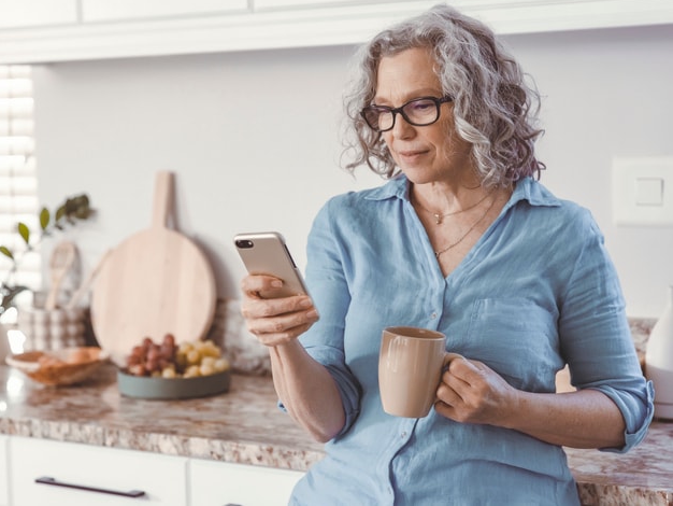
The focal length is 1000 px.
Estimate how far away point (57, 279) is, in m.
2.471
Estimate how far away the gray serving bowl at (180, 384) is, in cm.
203.3
